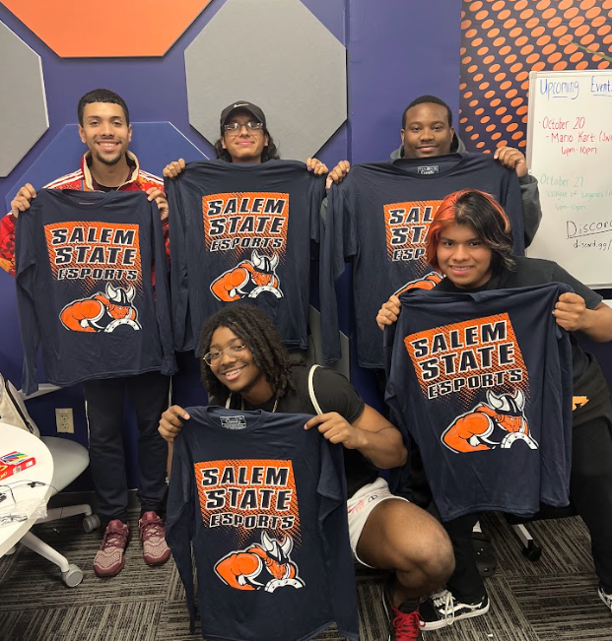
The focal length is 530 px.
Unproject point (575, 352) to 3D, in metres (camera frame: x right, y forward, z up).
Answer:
(0.90, 1.75, -0.11)

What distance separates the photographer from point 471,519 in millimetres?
1865

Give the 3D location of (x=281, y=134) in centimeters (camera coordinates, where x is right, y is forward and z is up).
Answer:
(-12, 249, 88)

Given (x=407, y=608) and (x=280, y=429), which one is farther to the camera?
(x=407, y=608)

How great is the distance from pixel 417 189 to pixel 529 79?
91 cm

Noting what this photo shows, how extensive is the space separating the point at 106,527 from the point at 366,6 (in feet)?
8.62

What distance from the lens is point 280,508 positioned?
1.53 metres

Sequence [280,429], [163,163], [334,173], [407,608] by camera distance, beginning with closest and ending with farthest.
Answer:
[280,429] < [407,608] < [334,173] < [163,163]

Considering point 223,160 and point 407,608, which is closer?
point 407,608

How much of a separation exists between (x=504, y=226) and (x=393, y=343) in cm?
50

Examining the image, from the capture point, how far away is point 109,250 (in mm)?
2133

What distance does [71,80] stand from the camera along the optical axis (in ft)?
7.90

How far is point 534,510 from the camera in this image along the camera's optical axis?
1675mm

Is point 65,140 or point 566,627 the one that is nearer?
point 566,627

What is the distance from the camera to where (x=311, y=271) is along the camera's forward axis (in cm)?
234

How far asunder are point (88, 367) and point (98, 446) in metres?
0.42

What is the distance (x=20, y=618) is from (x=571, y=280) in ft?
7.62

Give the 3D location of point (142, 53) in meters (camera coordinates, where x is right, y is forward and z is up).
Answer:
(-0.74, 2.39, 1.21)

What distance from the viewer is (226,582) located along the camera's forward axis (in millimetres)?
1586

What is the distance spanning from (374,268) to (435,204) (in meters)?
0.34

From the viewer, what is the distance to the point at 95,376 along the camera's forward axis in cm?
218

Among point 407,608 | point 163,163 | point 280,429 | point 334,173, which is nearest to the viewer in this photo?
point 280,429

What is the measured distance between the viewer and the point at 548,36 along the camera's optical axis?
2572 mm
